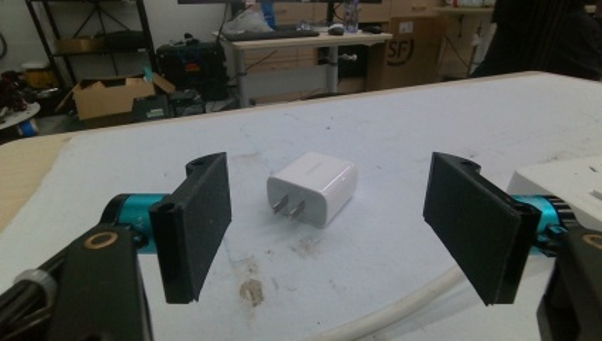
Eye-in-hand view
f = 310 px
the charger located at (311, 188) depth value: 19.2 cm
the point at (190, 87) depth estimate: 246.2 cm
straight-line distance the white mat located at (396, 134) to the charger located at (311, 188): 18.2 cm
